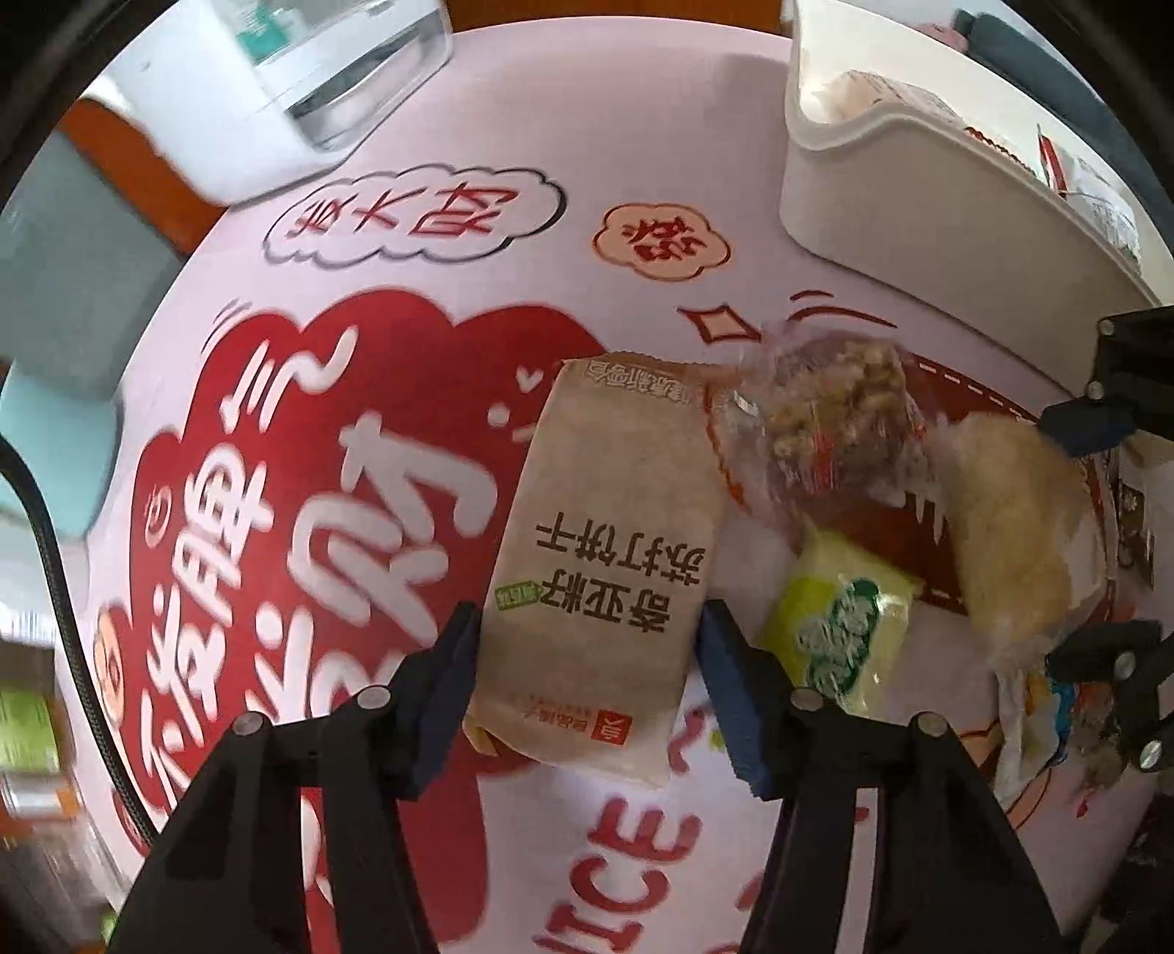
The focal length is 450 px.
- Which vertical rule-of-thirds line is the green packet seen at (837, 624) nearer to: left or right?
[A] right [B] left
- A
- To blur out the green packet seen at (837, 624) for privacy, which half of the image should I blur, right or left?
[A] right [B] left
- A
